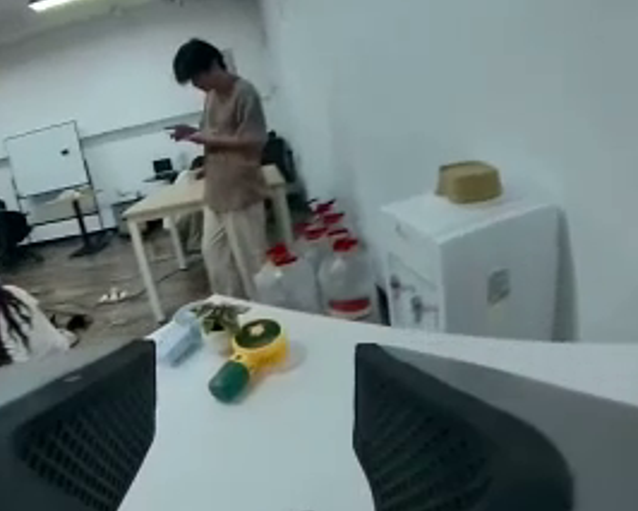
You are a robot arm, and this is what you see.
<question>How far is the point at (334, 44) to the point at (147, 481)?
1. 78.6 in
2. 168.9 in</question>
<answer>1. 78.6 in</answer>
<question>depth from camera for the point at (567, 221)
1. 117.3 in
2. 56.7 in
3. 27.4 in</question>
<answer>3. 27.4 in</answer>
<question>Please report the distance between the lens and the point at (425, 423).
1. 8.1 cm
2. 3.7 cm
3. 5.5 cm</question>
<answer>1. 8.1 cm</answer>
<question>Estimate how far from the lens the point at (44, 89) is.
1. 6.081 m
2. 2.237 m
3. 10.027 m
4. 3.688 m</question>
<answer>4. 3.688 m</answer>
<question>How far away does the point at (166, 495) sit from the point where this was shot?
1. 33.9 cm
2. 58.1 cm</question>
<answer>1. 33.9 cm</answer>
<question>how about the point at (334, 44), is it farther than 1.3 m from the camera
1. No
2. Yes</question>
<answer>2. Yes</answer>
